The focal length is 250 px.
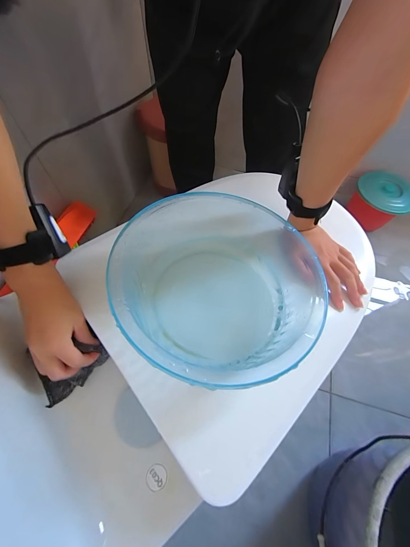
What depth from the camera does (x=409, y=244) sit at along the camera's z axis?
1.043 m

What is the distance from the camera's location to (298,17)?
1.183 ft

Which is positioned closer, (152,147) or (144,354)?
(144,354)

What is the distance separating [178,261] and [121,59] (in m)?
0.675

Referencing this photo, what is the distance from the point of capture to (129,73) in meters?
0.693

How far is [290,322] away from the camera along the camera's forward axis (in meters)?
0.316

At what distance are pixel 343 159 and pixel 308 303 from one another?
16.7cm

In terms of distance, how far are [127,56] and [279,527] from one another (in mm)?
1236

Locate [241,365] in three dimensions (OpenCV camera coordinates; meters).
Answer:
(0.041, 0.100, 0.299)

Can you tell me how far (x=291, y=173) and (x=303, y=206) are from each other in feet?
0.197

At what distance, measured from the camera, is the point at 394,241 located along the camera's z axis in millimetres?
1071

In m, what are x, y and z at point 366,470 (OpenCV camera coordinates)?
(0.277, 0.333, 0.477)

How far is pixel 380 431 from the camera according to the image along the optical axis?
71.0 cm

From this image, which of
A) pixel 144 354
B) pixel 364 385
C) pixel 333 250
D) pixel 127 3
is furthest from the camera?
pixel 364 385

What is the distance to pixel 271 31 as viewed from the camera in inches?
15.43

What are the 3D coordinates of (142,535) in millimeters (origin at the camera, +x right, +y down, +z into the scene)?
(-64, 265, 292)

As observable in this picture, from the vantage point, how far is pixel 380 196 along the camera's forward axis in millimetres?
901

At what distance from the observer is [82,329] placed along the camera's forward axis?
0.320 meters

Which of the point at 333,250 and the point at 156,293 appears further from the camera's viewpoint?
the point at 333,250

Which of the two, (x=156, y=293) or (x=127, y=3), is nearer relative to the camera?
(x=156, y=293)

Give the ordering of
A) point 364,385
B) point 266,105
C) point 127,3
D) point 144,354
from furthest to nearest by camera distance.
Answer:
1. point 364,385
2. point 127,3
3. point 266,105
4. point 144,354

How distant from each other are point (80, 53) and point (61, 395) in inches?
28.71

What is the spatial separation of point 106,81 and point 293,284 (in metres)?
0.714
